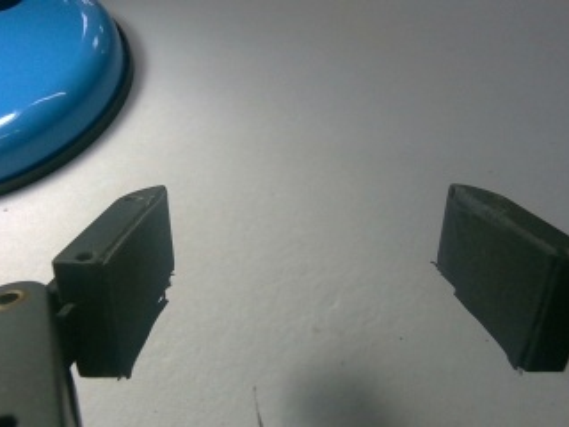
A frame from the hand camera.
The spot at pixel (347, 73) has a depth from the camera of 20cm.
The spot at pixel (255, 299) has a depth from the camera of 14cm.
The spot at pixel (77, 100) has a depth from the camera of 17cm.
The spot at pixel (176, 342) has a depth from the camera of 13cm.
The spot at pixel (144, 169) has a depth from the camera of 17cm.
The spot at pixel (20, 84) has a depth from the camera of 16cm.
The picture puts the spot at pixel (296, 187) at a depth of 16cm.
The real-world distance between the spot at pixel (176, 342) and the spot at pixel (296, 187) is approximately 8cm.
